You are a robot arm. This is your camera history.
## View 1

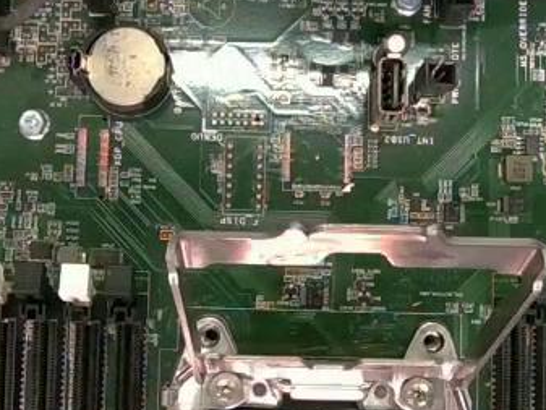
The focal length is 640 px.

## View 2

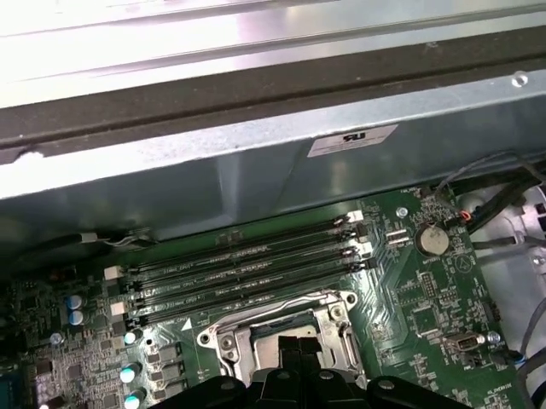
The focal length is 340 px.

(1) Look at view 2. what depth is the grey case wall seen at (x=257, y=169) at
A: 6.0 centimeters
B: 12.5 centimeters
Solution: B
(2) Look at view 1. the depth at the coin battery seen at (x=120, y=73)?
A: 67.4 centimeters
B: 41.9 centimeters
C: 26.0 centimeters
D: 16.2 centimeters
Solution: D
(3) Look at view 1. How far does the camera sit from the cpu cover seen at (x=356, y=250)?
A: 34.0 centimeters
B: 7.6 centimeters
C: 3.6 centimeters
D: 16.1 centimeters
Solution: D
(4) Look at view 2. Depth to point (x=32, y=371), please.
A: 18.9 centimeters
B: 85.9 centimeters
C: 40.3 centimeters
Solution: A
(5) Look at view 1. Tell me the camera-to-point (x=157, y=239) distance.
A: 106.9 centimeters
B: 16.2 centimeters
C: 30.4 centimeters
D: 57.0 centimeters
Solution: B
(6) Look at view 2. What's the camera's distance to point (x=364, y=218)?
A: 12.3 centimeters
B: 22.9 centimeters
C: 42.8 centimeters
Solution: B
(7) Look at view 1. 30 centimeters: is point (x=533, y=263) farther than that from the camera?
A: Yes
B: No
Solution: B
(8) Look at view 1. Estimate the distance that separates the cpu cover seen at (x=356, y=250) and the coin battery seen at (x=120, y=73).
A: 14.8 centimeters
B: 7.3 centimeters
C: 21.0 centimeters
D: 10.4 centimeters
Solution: B
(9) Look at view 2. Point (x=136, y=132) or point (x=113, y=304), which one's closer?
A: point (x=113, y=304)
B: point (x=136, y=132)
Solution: B
